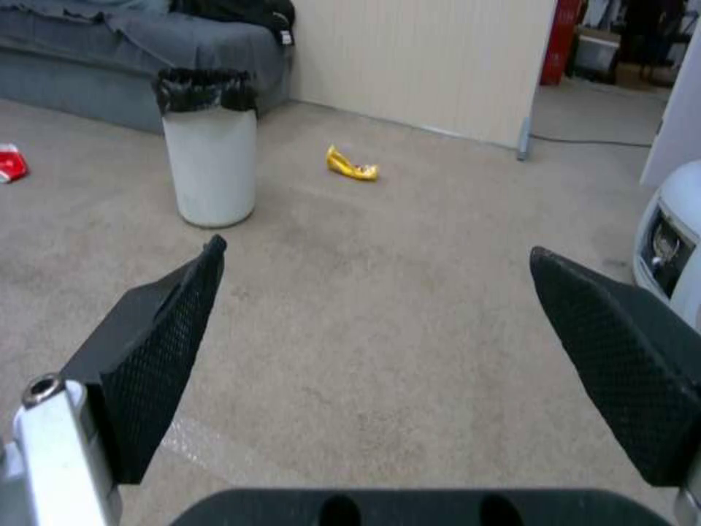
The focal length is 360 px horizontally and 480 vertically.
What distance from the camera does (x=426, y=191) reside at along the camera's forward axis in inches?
47.28

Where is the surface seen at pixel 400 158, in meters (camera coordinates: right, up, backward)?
(0.193, 0.322, -1.424)

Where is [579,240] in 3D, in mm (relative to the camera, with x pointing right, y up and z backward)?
(651, 56, -1019)

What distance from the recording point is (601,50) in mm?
3618

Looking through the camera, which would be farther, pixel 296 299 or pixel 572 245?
pixel 572 245

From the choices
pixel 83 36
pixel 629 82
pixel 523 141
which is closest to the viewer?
pixel 83 36

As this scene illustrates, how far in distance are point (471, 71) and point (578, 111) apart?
1.411 metres

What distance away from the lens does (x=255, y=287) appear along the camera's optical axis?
741 millimetres

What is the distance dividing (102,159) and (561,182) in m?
1.649

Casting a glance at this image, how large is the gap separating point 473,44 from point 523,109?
0.315m

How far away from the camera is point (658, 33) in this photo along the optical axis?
4.859 meters

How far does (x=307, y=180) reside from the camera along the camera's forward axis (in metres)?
1.182

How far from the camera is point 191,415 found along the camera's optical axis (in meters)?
0.511

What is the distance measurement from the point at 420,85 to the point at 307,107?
58.8 centimetres

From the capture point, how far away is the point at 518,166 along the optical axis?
146.9cm

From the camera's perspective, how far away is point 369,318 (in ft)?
2.288

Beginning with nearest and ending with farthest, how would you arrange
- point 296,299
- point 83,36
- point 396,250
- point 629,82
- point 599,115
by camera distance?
point 296,299 → point 396,250 → point 83,36 → point 599,115 → point 629,82

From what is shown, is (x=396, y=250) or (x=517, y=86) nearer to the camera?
(x=396, y=250)

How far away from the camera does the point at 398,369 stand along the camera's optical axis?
60.5 centimetres

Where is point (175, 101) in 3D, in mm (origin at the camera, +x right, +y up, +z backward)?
(-374, 263, -752)

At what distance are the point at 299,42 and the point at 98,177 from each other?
114.2cm

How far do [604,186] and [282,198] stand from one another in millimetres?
1240

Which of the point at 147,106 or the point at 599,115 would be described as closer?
the point at 147,106
